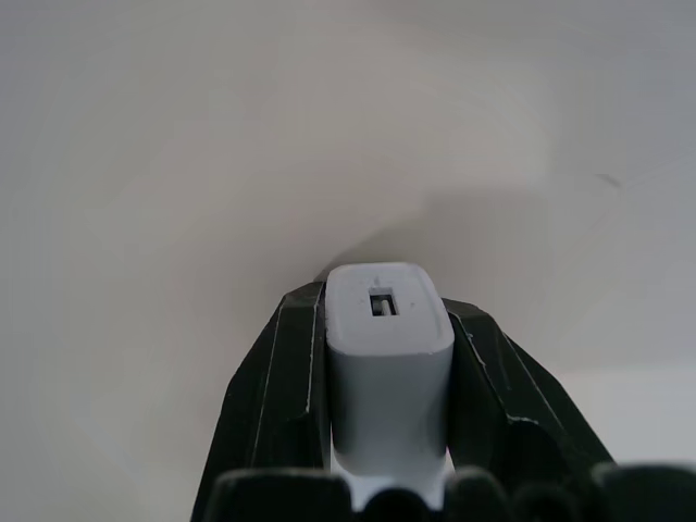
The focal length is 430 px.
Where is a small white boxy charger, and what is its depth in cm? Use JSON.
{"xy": [389, 336], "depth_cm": 7.3}
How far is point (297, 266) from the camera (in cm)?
10.8
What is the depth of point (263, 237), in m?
0.104
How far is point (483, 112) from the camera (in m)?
0.096
